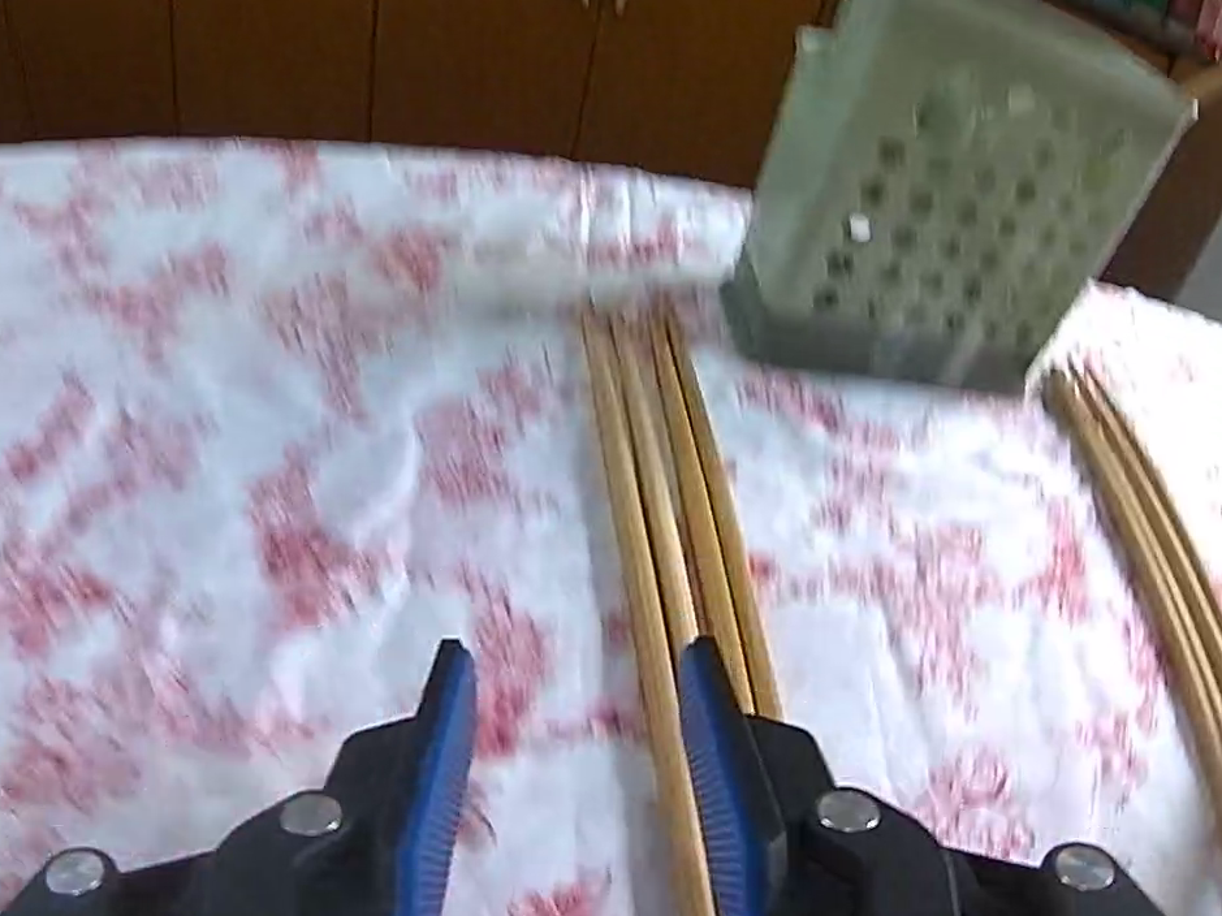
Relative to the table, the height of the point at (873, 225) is six centimetres.
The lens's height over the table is sixteen centimetres.
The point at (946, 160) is nine centimetres above the table.
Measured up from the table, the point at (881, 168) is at eight centimetres.
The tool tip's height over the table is four centimetres.
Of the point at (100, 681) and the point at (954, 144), the point at (954, 144) is higher.
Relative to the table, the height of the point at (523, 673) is zero centimetres.
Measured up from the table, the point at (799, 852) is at eight centimetres.
